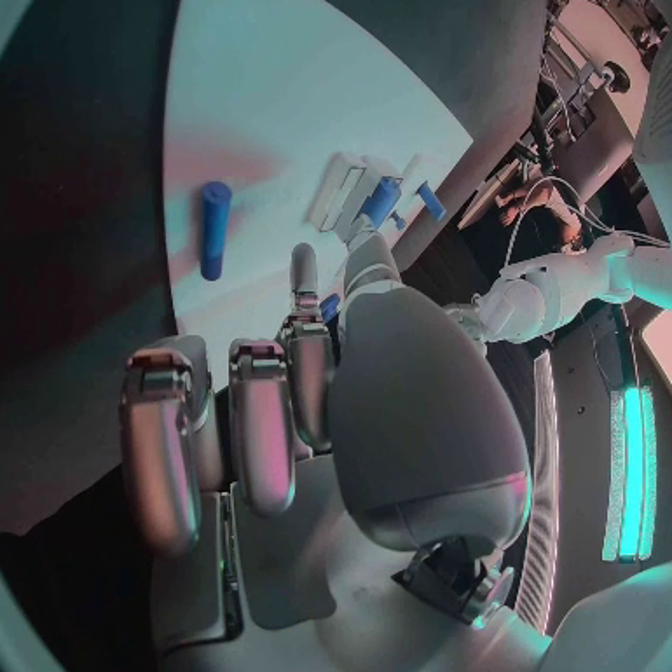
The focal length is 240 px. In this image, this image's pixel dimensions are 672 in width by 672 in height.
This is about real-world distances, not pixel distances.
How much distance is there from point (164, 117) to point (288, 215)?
0.336 feet

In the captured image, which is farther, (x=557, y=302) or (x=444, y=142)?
(x=557, y=302)

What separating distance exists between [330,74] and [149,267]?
12.6cm

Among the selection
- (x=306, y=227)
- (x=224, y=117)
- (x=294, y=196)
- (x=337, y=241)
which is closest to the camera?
(x=224, y=117)

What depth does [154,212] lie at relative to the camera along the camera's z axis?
8.6 centimetres

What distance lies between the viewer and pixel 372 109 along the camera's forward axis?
12.0 cm

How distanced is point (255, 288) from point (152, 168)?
0.437ft

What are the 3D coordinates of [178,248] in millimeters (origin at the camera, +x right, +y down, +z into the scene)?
(-87, -37, 110)

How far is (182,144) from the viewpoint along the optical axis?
0.070 m

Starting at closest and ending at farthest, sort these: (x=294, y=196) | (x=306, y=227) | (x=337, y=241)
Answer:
(x=294, y=196) → (x=306, y=227) → (x=337, y=241)

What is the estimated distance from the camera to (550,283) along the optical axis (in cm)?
29.1

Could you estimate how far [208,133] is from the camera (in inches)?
2.95

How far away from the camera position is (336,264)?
0.291 metres

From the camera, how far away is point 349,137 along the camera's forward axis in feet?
0.427

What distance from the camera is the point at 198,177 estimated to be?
0.087 metres

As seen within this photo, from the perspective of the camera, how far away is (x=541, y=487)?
1.479 m

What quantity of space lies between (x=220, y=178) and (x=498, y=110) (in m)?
0.397

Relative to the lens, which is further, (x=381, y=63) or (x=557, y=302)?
(x=557, y=302)

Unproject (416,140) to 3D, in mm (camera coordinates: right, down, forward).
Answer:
(73, -144, 178)

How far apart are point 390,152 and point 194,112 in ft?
0.514

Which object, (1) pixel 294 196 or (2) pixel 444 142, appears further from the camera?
(2) pixel 444 142

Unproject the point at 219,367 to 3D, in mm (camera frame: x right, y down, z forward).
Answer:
(-148, 33, 277)

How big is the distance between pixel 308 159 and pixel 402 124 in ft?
0.286
